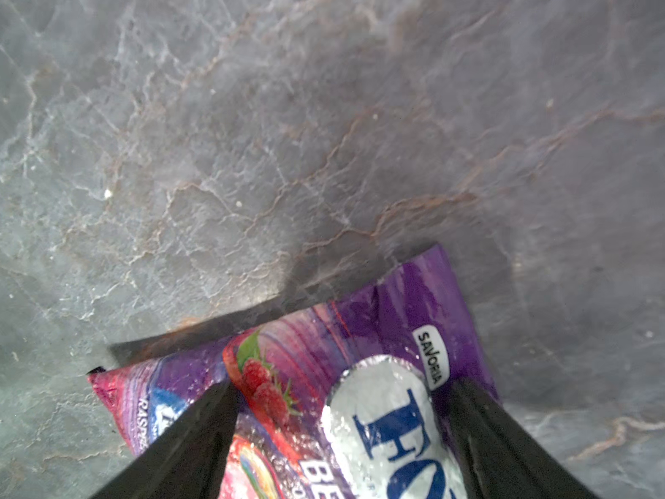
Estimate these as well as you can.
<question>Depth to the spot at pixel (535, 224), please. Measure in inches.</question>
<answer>3.0 in</answer>
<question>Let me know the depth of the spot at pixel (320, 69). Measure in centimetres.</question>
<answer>7.8 cm</answer>
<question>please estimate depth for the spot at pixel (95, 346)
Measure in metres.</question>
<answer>0.145 m</answer>
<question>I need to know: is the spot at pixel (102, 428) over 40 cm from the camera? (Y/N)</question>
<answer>N</answer>
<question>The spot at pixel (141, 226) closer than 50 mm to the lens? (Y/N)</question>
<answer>N</answer>
